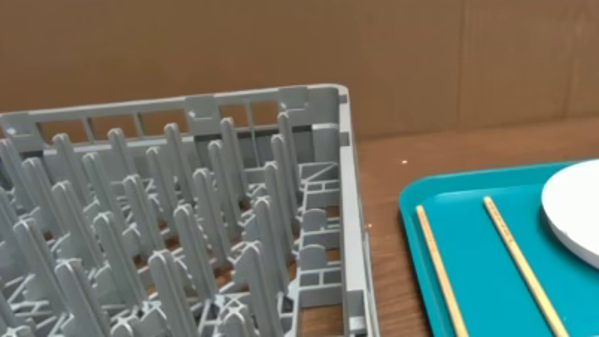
What is the depth value of the spot at pixel (291, 202), in mm? Just the number. -> 442
distance the spot at pixel (385, 269) and the spot at pixel (181, 54)
Give it in mm. Just the number. -> 361
Now determine: the spot at pixel (385, 269) or the spot at pixel (537, 117), which is farther from the camera? -> spot at pixel (537, 117)
Guess how far the spot at pixel (358, 108) is from the lens. Give it in mm. Just the number. -> 605
depth from camera for the spot at pixel (374, 151)
Give it in mm. Just the number. -> 582
Compute the depth of the spot at pixel (181, 54) in camera coordinates. Give it in mm. Just the number. -> 590
